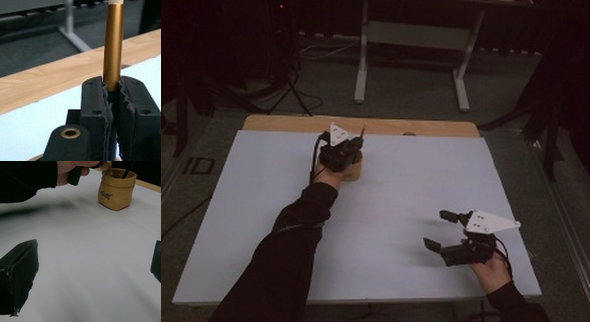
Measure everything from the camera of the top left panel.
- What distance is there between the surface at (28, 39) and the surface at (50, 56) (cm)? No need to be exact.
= 29
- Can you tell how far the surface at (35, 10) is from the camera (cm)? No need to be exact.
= 202
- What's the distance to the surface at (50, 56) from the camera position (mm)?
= 1508
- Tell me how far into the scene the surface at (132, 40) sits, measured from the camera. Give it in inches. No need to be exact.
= 18
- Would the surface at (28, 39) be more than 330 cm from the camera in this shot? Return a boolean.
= False
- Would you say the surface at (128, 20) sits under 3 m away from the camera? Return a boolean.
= True
